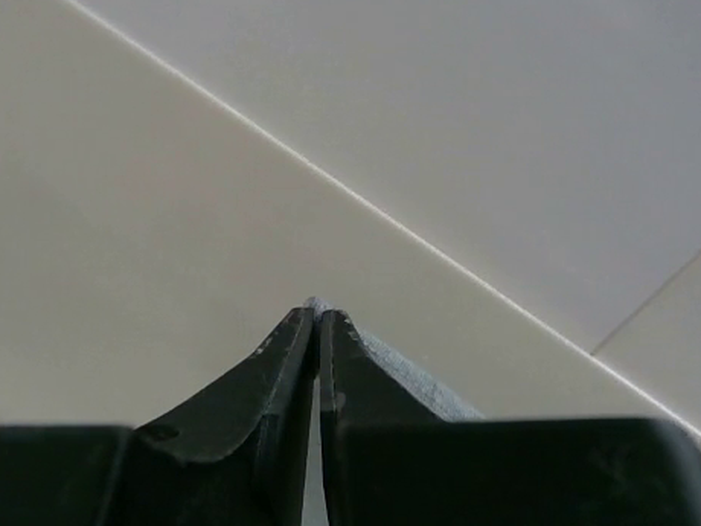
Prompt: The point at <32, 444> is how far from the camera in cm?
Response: Relative to the camera, the point at <32, 444> sits at a depth of 3.3 cm.

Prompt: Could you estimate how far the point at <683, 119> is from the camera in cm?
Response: The depth of the point at <683, 119> is 49.6 cm.

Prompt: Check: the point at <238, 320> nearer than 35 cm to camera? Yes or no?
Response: no

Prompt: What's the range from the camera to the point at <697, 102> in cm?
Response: Seen from the camera, the point at <697, 102> lies at a depth of 49.1 cm.

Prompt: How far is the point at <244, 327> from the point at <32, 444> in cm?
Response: The distance from the point at <244, 327> to the point at <32, 444> is 51.8 cm.

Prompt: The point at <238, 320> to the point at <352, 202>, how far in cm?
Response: As the crow flies, the point at <238, 320> to the point at <352, 202> is 15.1 cm.

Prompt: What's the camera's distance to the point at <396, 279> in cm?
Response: The depth at the point at <396, 279> is 53.2 cm.

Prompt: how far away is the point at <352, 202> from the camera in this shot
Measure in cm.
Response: The point at <352, 202> has a depth from the camera of 50.3 cm.

